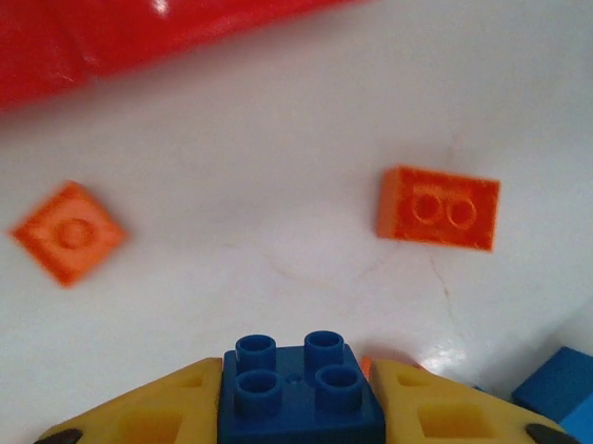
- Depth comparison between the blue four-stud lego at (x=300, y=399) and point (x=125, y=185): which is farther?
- point (x=125, y=185)
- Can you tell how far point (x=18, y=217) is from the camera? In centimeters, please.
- 17.2 centimetres
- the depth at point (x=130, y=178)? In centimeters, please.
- 17.9 centimetres
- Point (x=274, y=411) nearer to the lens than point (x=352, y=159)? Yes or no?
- yes
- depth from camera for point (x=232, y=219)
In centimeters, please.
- 18.5 centimetres
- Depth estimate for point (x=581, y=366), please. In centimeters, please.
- 19.3 centimetres
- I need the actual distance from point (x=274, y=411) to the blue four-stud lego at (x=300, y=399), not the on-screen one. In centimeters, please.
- 0.7 centimetres
